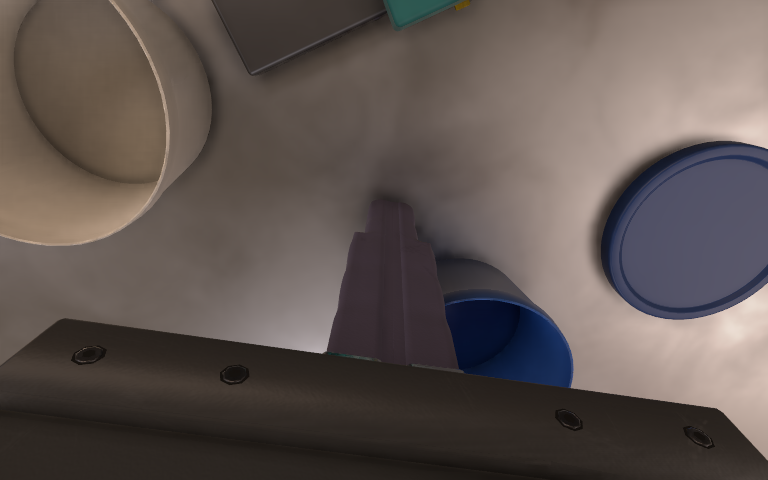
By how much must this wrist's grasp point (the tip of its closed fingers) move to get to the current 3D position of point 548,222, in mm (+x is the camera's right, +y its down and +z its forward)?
(81, -1, 1)

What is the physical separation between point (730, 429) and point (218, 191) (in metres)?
0.200

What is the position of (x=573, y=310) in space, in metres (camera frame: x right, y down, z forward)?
(0.106, 0.039, 0.230)

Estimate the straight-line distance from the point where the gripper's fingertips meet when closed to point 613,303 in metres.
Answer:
0.134

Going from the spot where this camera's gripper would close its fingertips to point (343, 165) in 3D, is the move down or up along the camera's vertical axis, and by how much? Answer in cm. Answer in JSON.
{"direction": "up", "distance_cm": 2.7}

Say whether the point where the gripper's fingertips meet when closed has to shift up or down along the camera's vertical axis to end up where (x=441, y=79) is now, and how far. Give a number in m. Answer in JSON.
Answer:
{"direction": "up", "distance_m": 0.062}

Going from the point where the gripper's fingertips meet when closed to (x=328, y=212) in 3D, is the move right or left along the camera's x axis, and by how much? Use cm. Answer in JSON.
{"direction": "left", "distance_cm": 3.0}

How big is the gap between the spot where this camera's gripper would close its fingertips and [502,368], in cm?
10.5

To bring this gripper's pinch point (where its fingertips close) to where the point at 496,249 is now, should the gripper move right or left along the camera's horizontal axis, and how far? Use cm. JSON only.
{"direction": "right", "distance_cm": 5.6}

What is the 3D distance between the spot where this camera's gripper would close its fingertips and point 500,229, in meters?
0.057

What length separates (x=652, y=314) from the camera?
0.221 metres

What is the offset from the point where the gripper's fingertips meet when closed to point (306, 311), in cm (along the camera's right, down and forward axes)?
(-4.5, 4.8, 2.1)

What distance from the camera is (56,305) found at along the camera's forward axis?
0.226 metres

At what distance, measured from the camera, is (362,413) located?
67 mm

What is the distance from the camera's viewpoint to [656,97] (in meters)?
0.186

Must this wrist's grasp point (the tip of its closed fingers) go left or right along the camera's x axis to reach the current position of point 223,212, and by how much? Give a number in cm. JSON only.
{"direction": "left", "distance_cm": 8.2}

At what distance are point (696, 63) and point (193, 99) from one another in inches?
8.34

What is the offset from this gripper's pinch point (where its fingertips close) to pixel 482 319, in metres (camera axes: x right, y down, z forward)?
(0.052, 0.052, 0.021)

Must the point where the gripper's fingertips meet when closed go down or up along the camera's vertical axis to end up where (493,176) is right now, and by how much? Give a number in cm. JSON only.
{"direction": "up", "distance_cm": 2.2}

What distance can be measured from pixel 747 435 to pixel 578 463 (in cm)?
30.6
